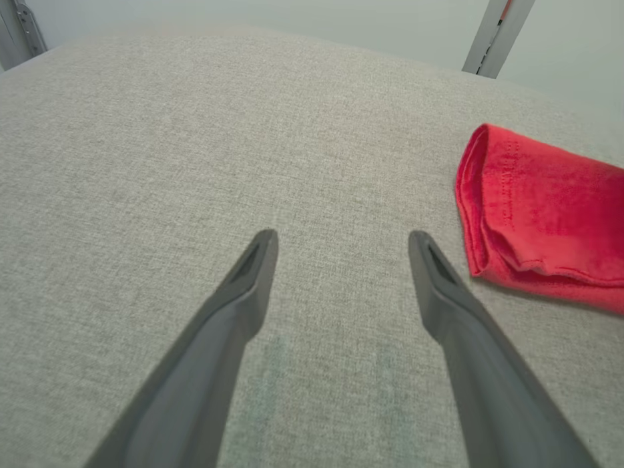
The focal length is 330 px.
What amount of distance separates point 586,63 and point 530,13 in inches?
6.23

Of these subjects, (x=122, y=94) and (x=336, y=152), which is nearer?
(x=336, y=152)

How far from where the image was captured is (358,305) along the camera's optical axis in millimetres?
155

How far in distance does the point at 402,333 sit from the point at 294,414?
0.192 ft

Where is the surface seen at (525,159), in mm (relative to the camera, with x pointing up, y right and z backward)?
(44, 126, -180)

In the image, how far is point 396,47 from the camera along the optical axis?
0.618m

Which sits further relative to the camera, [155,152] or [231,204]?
[155,152]

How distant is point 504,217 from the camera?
0.170 metres

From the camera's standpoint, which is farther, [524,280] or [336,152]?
[336,152]

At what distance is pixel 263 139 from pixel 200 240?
8.9cm

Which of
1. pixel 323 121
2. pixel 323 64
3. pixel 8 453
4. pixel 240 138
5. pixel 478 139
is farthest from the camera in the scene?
pixel 323 64

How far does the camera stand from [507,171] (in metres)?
0.181

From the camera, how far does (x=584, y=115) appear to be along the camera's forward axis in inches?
12.33

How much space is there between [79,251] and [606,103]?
892 millimetres

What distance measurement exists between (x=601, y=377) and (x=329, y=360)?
0.131 m

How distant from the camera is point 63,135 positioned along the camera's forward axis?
210mm

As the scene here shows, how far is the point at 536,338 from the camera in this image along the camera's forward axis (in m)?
0.152

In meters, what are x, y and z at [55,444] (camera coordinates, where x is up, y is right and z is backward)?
(-0.073, -0.089, -0.115)

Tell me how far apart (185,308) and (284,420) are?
63mm

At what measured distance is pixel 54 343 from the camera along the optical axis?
135mm

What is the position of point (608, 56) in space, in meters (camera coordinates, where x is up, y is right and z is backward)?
(0.339, 0.564, -0.548)

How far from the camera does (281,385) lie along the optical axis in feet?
0.438

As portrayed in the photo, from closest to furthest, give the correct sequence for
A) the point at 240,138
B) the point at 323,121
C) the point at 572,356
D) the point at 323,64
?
1. the point at 572,356
2. the point at 240,138
3. the point at 323,121
4. the point at 323,64
